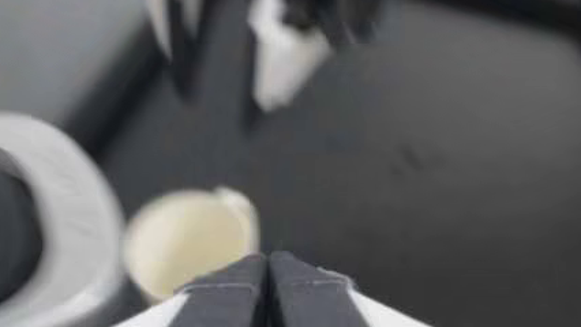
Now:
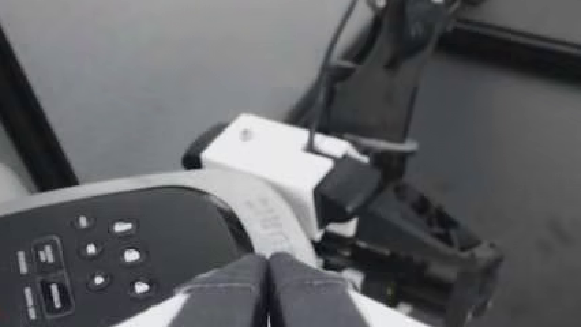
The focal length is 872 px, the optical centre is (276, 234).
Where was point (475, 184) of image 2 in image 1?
[331, 110]
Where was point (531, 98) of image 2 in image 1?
[387, 17]
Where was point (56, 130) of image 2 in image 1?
out of view
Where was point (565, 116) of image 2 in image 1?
[422, 35]
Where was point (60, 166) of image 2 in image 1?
out of view
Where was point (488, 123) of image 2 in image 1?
[345, 44]
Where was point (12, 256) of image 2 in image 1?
out of view
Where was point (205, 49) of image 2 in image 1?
out of view
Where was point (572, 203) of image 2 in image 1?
[428, 127]
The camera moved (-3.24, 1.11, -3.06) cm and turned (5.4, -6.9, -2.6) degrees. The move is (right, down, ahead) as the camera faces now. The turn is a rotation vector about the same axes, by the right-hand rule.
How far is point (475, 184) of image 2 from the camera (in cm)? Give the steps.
Same point in image 1: (331, 110)
Lens distortion: small
Without the rotation = (331, 110) rotated by (-5.4, 6.9, 2.6) degrees = (441, 197)
Disparity in x = 441 − 475 = -34 px
Pixels from centre = 441 − 276 = 165 px
Depth = (focal length × move right − pixels from centre × move ahead) ÷ disparity = (872 × (-3.24) − 165 × (-3.06)) ÷ (-34) = (-2825.28 − (-504.9)) ÷ (-34) = -2320.38 ÷ (-34) = 68.2 cm
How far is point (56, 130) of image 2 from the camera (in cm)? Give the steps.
Same point in image 1: out of view, so can't triangulate
Estimated depth ≈ 54.6 cm
